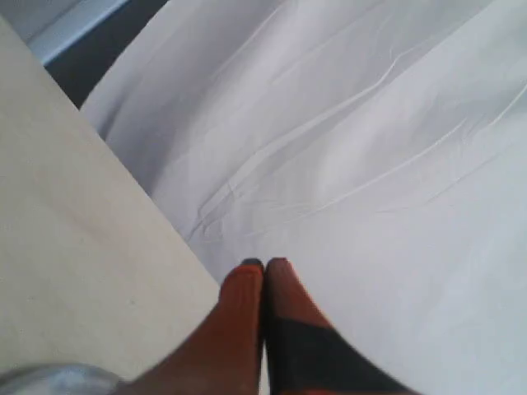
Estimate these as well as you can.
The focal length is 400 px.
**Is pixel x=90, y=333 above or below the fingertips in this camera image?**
Pixel x=90, y=333 appears below the fingertips in the camera image.

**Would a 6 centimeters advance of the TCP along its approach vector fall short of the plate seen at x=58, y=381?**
yep

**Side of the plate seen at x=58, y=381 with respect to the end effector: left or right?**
Left, no doubt.

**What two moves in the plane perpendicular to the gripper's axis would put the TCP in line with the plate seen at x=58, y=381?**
It's 15.6 centimeters left and 18.0 centimeters down.

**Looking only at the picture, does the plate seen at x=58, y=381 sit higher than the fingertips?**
Nope.

